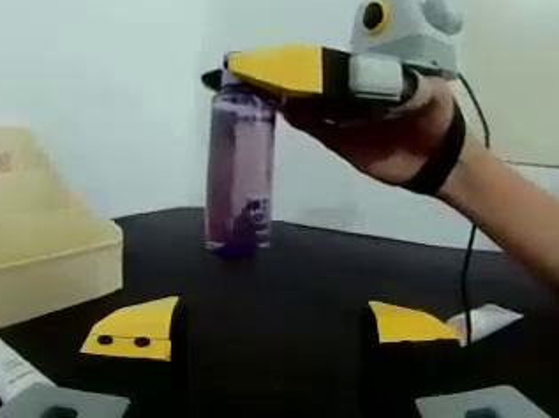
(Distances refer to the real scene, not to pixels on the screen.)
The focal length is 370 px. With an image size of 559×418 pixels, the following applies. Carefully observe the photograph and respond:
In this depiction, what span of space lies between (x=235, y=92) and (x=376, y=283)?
31.8cm

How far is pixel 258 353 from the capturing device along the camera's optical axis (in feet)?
0.893

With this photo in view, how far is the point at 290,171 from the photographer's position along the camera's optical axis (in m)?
0.679

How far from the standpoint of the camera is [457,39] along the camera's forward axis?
509 mm

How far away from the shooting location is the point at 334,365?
0.859 ft

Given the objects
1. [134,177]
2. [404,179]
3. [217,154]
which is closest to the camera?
[217,154]

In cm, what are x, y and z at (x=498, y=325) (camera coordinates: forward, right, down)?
(29.9, 20.4, 12.0)

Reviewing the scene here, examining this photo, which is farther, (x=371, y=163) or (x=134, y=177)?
(x=134, y=177)

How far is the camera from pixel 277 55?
168 mm

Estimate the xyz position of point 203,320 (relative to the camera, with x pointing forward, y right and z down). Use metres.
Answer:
(0.314, -0.065, 0.099)

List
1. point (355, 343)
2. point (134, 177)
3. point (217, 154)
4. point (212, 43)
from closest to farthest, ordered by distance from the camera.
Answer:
1. point (217, 154)
2. point (355, 343)
3. point (134, 177)
4. point (212, 43)

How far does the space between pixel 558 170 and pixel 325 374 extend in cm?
49.9

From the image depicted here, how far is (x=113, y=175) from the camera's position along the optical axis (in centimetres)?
57.5

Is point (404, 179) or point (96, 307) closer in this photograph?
point (404, 179)

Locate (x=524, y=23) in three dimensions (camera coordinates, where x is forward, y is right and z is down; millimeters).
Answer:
(453, 407, -274)

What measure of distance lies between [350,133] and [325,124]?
0.063 feet

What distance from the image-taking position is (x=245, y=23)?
2.164 ft

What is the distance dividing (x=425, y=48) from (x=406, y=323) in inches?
7.64

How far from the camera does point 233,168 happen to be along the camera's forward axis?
18.5cm

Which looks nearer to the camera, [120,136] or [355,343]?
[355,343]

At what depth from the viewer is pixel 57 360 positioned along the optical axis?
0.211 m

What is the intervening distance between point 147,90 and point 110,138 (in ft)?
0.378

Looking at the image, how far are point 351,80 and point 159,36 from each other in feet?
1.763
